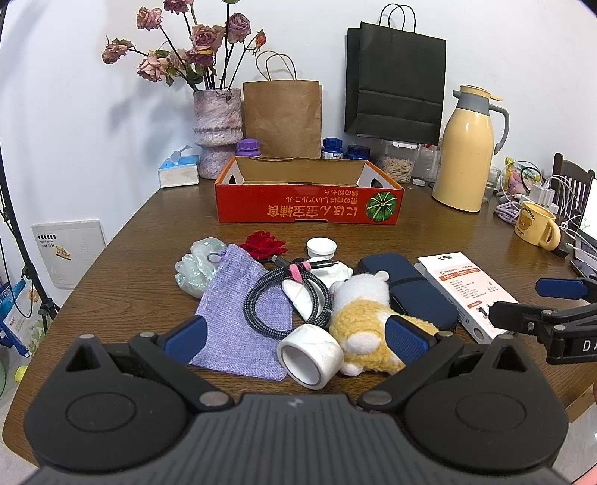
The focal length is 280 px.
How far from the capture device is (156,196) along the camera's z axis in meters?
0.588

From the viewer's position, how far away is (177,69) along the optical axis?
0.509 meters

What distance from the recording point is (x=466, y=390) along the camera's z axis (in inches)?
2.15

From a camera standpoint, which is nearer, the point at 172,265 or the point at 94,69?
the point at 172,265

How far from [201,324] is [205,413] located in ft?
0.261

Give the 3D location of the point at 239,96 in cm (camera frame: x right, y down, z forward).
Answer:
(-14.5, -38.6, 62.0)

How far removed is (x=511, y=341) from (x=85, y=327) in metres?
0.363

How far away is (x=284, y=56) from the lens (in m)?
0.641

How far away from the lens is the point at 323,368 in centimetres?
18.5

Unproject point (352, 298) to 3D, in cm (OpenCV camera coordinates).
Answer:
(5.0, 4.5, 24.4)

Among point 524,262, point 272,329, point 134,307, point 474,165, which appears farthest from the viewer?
point 474,165

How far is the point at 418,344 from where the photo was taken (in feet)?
0.334

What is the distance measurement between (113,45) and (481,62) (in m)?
1.101

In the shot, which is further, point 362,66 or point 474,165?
point 362,66

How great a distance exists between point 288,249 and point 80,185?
862 millimetres

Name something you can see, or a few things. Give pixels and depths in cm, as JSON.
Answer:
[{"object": "wooden table", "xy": [428, 238], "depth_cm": 45.8}, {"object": "white tape roll", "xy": [309, 356], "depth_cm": 18.9}, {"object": "red cardboard box", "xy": [309, 208], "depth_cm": 46.5}, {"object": "plush toy", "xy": [369, 320], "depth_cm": 20.6}]

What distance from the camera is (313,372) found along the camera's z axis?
204 mm

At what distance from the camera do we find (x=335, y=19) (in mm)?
583
